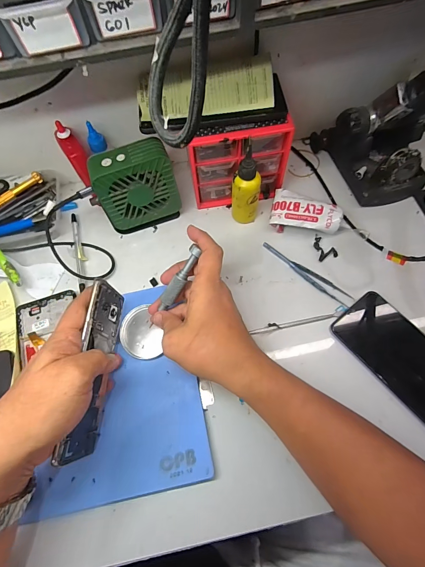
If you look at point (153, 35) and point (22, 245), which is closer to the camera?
point (153, 35)

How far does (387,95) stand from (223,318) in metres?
0.338

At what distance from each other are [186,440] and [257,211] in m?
0.313

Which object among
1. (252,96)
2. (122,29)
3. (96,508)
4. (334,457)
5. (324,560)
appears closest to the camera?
(122,29)

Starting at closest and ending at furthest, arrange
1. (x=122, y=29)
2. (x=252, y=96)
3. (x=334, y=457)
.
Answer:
(x=122, y=29)
(x=334, y=457)
(x=252, y=96)

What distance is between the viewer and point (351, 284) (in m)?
0.403

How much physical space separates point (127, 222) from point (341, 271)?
0.955 feet

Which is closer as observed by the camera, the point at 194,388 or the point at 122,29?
the point at 122,29

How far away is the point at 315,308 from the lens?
1.290ft

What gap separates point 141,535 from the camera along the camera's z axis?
1.014ft

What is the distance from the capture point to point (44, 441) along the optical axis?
216 millimetres

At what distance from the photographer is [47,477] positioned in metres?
0.323

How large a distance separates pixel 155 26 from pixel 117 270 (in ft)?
0.892

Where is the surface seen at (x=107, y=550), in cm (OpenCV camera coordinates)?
(-10.1, 25.7, 30.4)

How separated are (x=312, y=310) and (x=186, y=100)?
0.949 ft

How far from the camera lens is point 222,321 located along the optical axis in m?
0.287

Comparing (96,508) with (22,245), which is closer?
(96,508)

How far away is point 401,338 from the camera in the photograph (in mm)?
360

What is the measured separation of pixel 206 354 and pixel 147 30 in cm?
26.1

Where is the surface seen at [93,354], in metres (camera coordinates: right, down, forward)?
(-0.099, 0.059, 0.262)

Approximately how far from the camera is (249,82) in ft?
1.158

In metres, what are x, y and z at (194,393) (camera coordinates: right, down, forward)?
(-0.020, 0.122, 0.351)

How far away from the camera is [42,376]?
0.229 metres
